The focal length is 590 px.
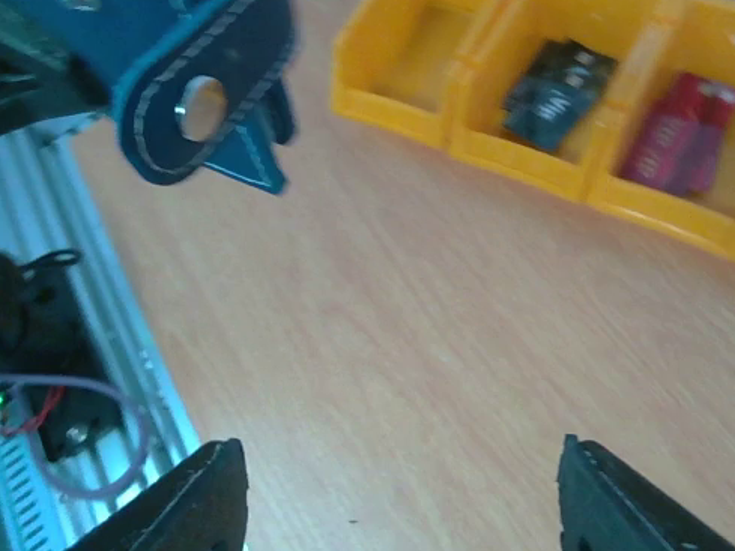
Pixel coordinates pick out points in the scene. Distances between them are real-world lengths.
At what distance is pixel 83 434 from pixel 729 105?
600 mm

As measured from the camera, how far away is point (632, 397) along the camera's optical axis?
41.0 cm

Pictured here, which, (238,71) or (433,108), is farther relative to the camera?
(433,108)

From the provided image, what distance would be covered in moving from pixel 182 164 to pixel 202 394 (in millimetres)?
423

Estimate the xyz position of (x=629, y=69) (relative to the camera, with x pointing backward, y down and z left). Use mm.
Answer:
(-422, -152, -193)

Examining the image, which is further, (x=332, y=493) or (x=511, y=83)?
(x=511, y=83)

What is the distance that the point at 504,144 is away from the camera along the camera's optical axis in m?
0.464

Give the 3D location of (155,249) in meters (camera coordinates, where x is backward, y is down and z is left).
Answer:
(-0.576, -0.025, 0.202)

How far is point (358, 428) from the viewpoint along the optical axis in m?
0.455

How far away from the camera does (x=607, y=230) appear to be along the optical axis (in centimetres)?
46.1

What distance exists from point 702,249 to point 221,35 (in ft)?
1.437

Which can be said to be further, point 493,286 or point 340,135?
point 340,135

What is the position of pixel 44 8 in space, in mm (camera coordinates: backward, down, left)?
(-123, -55, 66)

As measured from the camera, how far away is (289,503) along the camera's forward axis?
0.447m

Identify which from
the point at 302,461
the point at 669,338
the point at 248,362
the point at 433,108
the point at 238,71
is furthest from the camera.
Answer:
the point at 433,108

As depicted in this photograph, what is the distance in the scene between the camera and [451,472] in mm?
425

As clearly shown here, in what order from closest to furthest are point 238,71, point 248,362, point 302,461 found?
point 238,71
point 302,461
point 248,362

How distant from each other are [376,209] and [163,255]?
8.28 inches

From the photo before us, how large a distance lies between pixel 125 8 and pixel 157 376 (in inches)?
18.08

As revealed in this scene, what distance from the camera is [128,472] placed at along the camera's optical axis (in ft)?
1.593

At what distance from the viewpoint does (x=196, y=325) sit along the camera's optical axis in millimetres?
530

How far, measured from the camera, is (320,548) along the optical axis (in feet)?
1.407

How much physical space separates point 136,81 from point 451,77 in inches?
15.99
